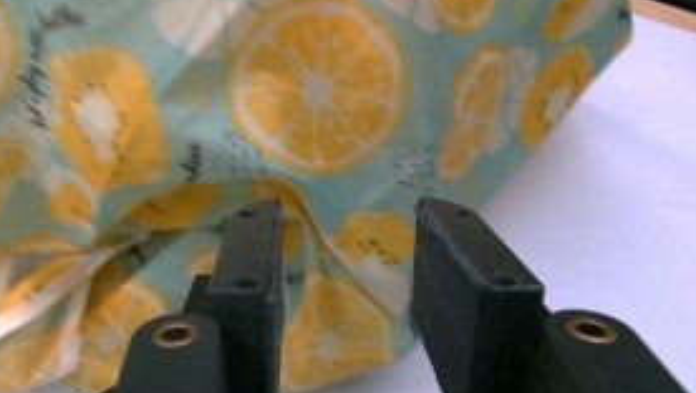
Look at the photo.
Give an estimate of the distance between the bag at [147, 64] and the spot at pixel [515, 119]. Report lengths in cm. Roughly 13.7 centimetres in a straight line.
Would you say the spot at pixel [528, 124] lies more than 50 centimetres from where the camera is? No
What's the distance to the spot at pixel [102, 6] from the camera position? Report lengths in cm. Somewhere near 14.1 centimetres.
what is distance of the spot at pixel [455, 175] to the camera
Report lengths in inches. Maybe 7.7 inches.
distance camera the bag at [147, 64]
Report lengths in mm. Approximately 143 millimetres.
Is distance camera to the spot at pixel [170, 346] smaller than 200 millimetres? Yes
